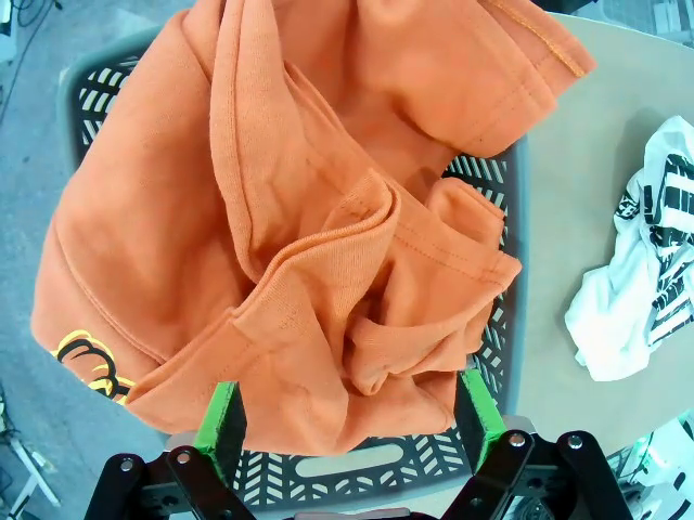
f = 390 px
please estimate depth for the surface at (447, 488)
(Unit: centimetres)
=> approximately 24.4 cm
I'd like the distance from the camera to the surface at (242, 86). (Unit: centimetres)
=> approximately 11.7 cm
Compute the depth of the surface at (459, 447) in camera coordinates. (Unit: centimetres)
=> approximately 26.9 cm
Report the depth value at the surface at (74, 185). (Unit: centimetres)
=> approximately 12.1 cm
